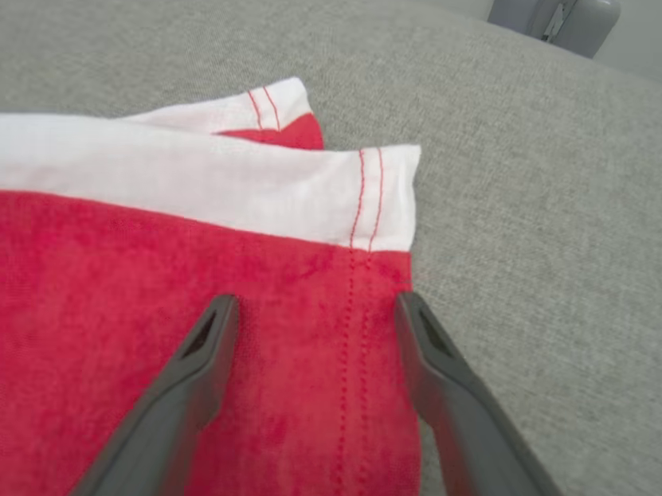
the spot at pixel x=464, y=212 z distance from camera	127 mm
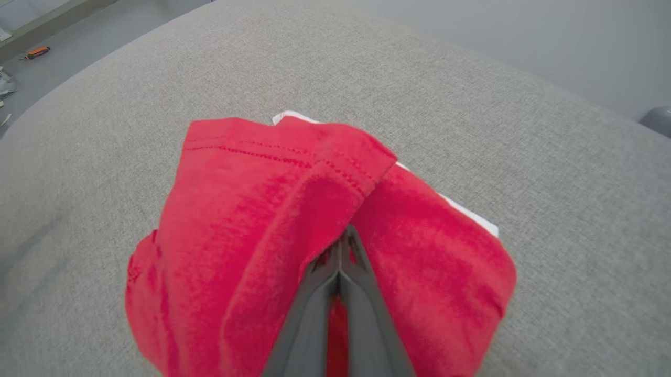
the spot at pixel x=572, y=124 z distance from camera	172 mm
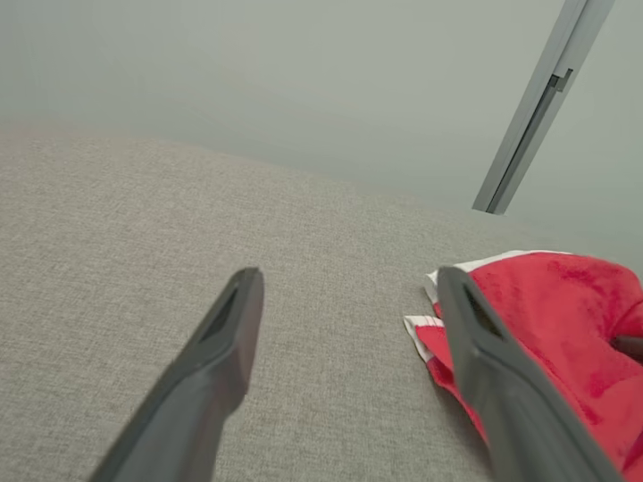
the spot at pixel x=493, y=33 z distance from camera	600 mm
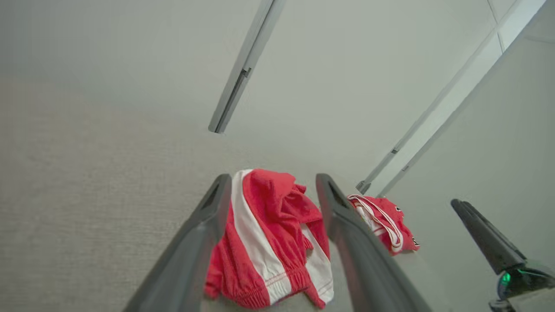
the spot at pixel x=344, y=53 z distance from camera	796 mm
